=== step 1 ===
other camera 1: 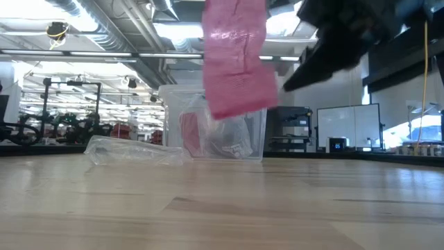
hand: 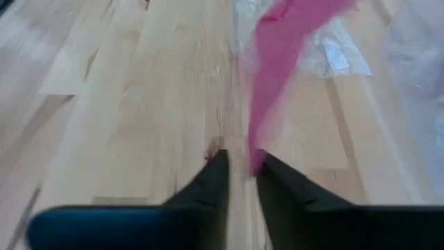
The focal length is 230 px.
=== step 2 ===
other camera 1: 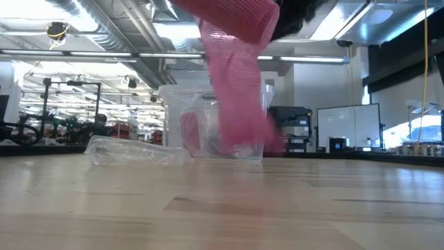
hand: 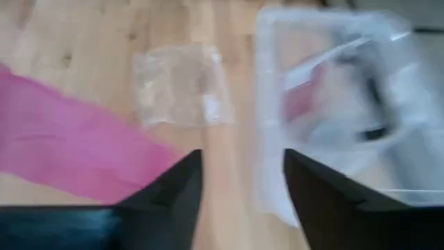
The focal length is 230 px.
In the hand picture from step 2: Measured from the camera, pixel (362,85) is 23.6 cm away.
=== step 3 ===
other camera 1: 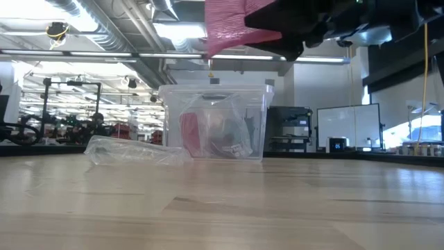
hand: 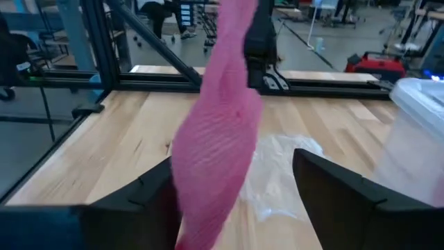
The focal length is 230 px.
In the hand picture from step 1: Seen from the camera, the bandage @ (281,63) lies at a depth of 25.9 cm.
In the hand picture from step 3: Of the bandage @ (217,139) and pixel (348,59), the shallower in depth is the bandage @ (217,139).
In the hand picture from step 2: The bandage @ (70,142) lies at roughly 32.5 cm from the camera.
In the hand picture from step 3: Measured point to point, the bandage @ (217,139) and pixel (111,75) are 56.5 cm apart.
